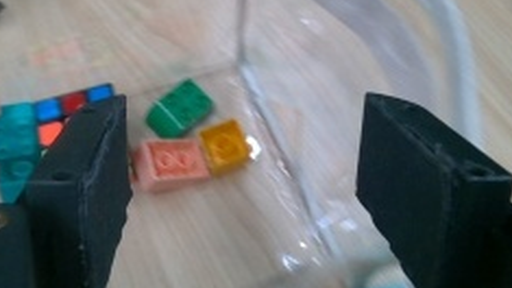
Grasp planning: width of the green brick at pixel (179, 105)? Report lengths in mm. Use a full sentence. The estimated width of the green brick at pixel (179, 105) is 49 millimeters.
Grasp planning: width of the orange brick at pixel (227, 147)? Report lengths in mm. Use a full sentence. The estimated width of the orange brick at pixel (227, 147) is 32 millimeters.
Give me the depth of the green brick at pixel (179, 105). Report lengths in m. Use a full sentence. The green brick at pixel (179, 105) is at a depth of 0.364 meters.
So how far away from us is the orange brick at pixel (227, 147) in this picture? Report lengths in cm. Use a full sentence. The camera sees the orange brick at pixel (227, 147) at a depth of 35.0 centimeters.
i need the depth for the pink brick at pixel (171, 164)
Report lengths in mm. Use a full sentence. Along the camera's viewing axis, the pink brick at pixel (171, 164) is 341 millimeters out.
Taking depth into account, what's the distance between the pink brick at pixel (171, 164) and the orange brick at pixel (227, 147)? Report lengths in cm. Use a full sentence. Between the pink brick at pixel (171, 164) and the orange brick at pixel (227, 147), the distance is 4.4 centimeters.
